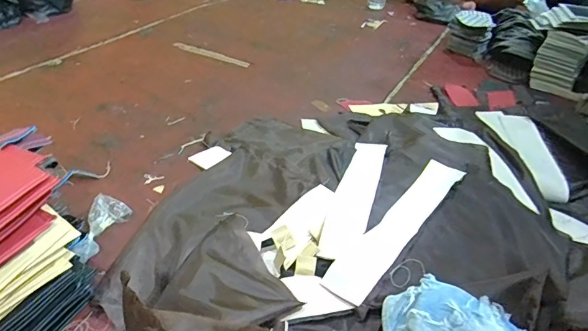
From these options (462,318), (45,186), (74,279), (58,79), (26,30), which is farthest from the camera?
(26,30)

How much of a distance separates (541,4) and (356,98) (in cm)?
171.9

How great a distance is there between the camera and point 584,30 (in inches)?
58.43

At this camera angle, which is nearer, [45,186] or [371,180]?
[45,186]

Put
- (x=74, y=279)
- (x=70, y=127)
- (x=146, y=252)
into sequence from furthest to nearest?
(x=70, y=127), (x=146, y=252), (x=74, y=279)

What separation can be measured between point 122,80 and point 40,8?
0.874 metres

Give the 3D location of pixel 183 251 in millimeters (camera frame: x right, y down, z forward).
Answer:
(-196, 151, 750)

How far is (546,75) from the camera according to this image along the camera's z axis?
1.592m

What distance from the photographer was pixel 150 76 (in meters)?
1.420

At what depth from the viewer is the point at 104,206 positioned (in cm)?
80.9

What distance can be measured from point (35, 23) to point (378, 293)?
191.6 cm

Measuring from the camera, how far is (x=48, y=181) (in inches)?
22.16

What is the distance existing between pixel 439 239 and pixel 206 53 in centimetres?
120.3

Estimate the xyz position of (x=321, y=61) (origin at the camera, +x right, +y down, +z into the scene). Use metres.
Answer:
(0.104, -0.390, 1.600)

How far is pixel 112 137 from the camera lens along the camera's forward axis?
1075 millimetres

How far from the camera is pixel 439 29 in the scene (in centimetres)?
222.0

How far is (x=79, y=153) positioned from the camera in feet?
3.334

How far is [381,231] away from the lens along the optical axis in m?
0.766

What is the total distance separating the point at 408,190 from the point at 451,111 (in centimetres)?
48.5

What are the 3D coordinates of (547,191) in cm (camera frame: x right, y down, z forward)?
(56.9, 5.8, 95.3)

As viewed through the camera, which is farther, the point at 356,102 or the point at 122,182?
the point at 356,102

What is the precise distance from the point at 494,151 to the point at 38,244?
95.8cm

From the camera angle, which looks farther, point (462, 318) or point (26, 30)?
point (26, 30)
